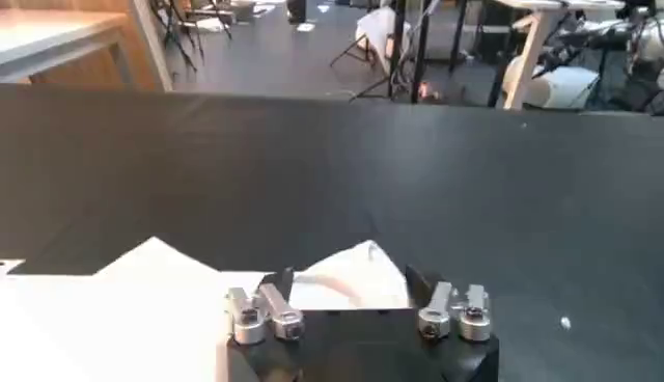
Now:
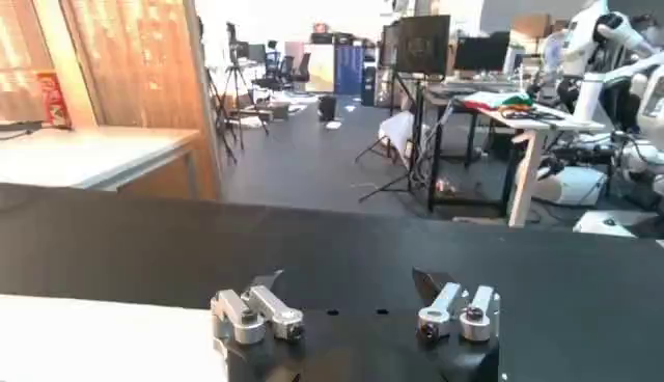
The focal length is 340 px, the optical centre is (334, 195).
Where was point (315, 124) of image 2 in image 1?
[285, 26]
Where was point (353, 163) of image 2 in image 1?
[327, 68]
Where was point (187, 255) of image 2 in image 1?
[72, 160]
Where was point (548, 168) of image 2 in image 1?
[543, 66]
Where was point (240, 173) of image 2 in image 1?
[201, 83]
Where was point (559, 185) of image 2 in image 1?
[549, 87]
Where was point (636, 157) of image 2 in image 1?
[656, 40]
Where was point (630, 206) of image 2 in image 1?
[617, 108]
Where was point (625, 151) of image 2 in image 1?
[644, 33]
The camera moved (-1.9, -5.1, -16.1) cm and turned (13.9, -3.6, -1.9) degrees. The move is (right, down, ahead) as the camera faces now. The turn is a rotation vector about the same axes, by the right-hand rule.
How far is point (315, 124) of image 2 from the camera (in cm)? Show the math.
In image 1: (285, 26)
Lens distortion: small
Corrected for the turn = (285, 26) rotated by (-13.9, 3.6, 1.9) degrees = (314, 119)
Parallax in y = 119 − 124 = -5 px, too small to triangulate
Depth ≈ 526.5 cm
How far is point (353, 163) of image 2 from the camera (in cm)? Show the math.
In image 1: (327, 68)
Lens distortion: small
Corrected for the turn = (327, 68) rotated by (-13.9, 3.6, 1.9) degrees = (351, 156)
Parallax in y = 156 − 163 = -7 px, too small to triangulate
Depth ≈ 358.7 cm
